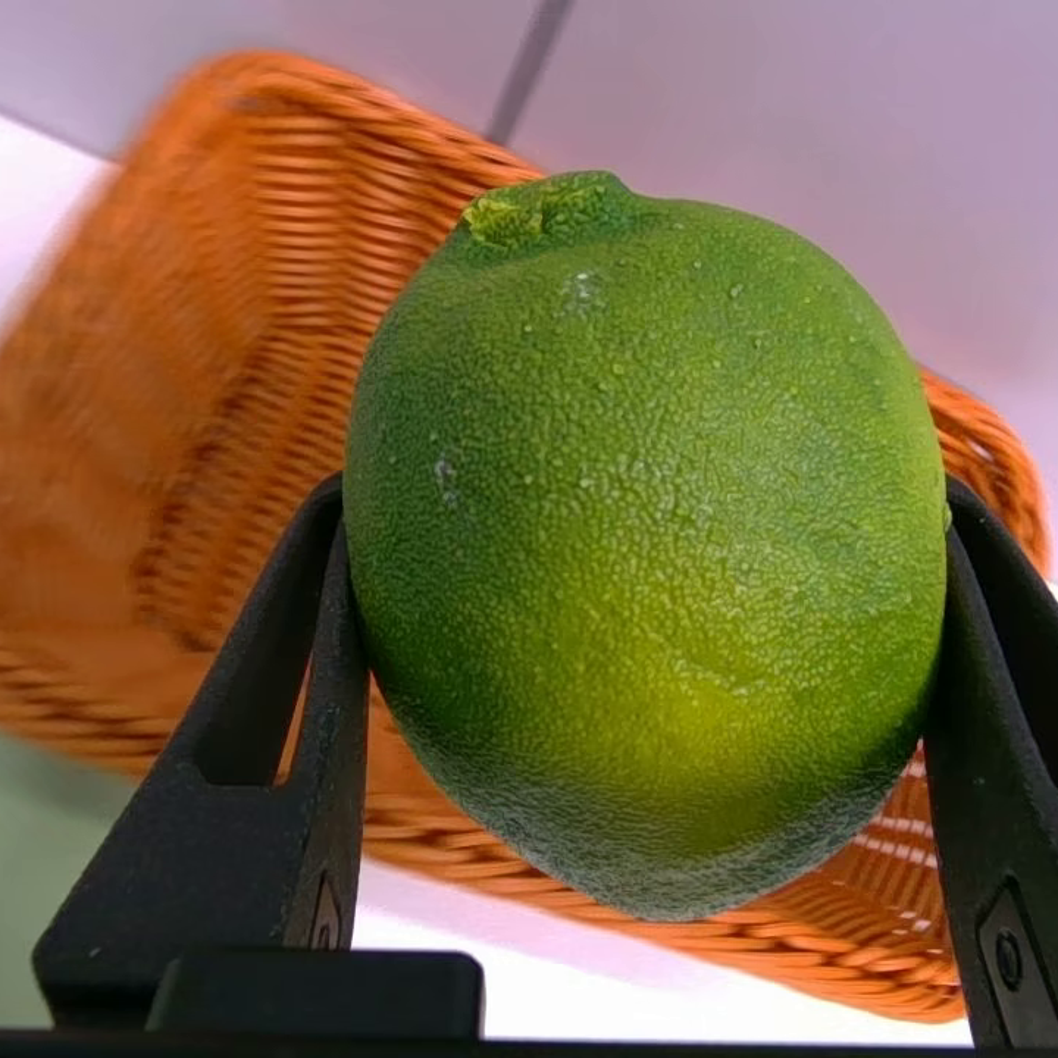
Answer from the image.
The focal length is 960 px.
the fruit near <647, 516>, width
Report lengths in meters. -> Roughly 0.063 meters.
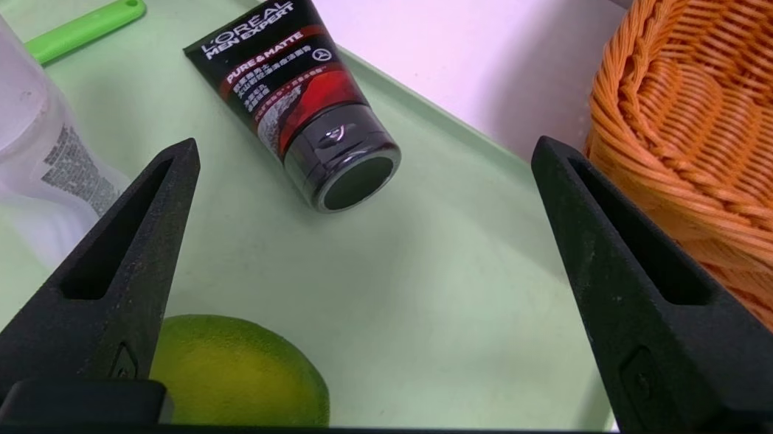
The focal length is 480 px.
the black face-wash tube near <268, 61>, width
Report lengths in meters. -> Roughly 0.052 meters.
